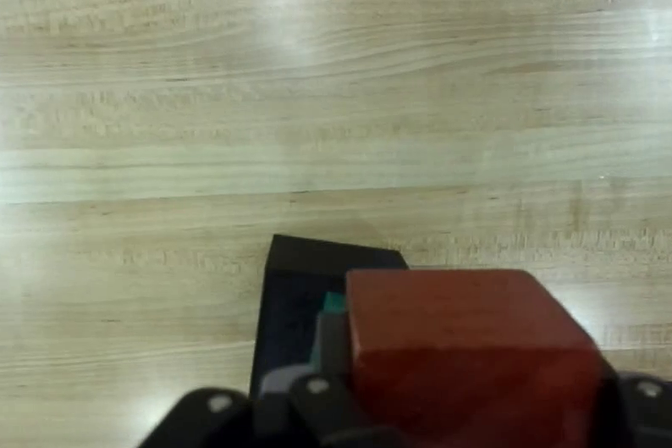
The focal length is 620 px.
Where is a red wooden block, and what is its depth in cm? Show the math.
Position in the image: (477, 372)
Edge pixels: (353, 381), (600, 381)
Apparent size = 600 - 353 = 247 px
Physical size ≈ 5.2 cm
Distance from the camera = focal length · physical size / apparent size = 620 · 5.2 / 247 = 13.1 cm
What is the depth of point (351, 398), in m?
0.120
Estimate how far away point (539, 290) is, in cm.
15.6
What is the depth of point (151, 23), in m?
0.289
